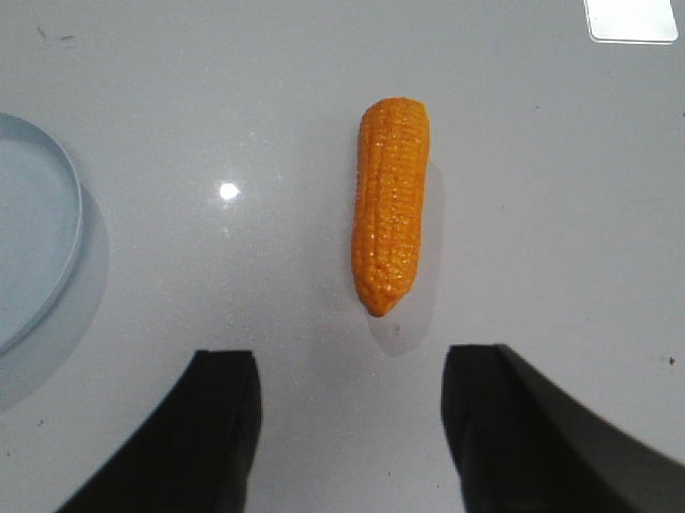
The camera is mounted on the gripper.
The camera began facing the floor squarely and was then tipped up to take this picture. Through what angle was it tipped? 23 degrees
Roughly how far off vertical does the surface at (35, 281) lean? 90 degrees
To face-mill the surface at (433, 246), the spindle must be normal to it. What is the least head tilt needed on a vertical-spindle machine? 0 degrees
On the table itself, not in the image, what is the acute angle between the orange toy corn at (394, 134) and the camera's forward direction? 5 degrees
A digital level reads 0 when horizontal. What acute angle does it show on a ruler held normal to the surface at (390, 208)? 85 degrees
